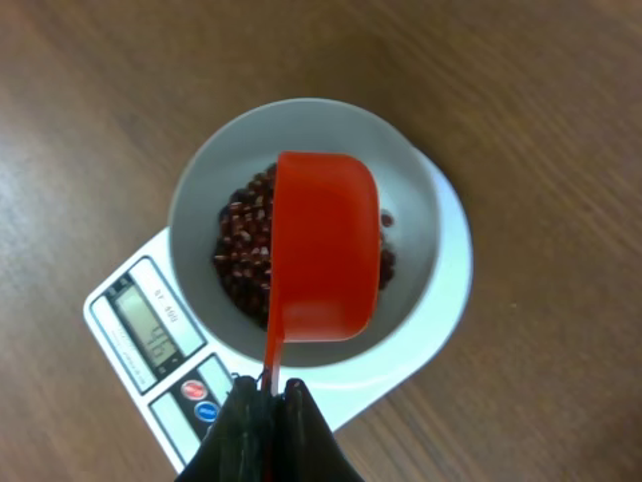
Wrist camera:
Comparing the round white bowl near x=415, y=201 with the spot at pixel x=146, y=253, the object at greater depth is the spot at pixel x=146, y=253.
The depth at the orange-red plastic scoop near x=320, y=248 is 3.9 inches.
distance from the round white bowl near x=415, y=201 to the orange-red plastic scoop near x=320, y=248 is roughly 4.5 inches
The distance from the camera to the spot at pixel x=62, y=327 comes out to 11.0 inches.
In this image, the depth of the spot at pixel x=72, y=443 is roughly 10.5 inches.
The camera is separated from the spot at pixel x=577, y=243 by 10.4 inches.
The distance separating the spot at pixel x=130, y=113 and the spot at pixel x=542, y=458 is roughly 13.2 inches.
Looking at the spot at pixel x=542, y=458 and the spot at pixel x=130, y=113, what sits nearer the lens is the spot at pixel x=542, y=458.
